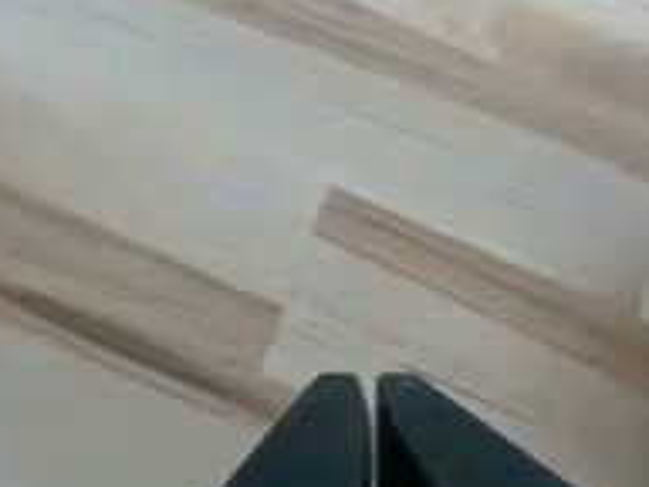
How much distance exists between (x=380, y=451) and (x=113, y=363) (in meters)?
0.126

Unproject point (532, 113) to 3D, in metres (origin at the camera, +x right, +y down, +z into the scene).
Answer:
(0.047, -0.030, 0.252)

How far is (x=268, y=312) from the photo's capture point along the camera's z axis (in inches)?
8.75

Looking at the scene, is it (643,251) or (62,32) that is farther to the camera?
(643,251)

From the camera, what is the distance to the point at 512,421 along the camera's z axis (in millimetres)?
229

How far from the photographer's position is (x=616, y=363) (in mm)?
239

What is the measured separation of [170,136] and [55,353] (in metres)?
0.051

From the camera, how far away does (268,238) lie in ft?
0.744

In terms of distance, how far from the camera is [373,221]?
0.767 ft

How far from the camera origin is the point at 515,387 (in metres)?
0.231

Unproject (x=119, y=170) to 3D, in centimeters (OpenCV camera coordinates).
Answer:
(-4.2, -1.5, 22.3)

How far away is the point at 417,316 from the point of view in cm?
23.0

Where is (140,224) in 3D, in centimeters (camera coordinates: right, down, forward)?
(-3.7, -0.4, 22.1)

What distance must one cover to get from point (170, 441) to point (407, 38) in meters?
0.104

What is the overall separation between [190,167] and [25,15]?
0.047 m

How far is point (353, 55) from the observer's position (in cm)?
24.4

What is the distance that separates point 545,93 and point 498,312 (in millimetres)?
54

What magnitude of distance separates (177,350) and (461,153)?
0.077 metres

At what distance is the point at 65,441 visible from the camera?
20.5 centimetres
